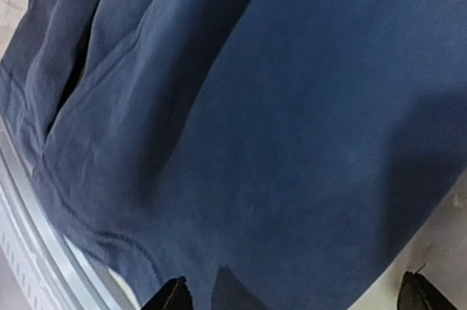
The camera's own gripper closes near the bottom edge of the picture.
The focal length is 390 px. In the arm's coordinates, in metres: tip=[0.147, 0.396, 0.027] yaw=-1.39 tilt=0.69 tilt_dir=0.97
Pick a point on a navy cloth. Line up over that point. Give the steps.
Navy cloth: pixel (280, 32)
Going straight down, the gripper lands at: (317, 280)
Gap right in the image ≈ -0.008 m
Gap up in the image ≈ 0.073 m
Image right, in the arm's axes = (cos(yaw), sin(yaw)) = (cos(-1.39), sin(-1.39)) = (0.180, -0.984)
Image up, in the arm's axes = (-sin(yaw), cos(yaw)) = (0.984, 0.180)
Move = gap right × image right + gap up × image up = -0.008 × (0.180, -0.984) + 0.073 × (0.984, 0.180) = (0.070, 0.021) m
Target = tip + move = (0.147, 0.396) + (0.070, 0.021) = (0.217, 0.417) m
Distance to move = √(0.070² + 0.021²) = 0.073 m
Lined up to begin with (within 0.02 m)? 0.073 ≥ 0.02, so no
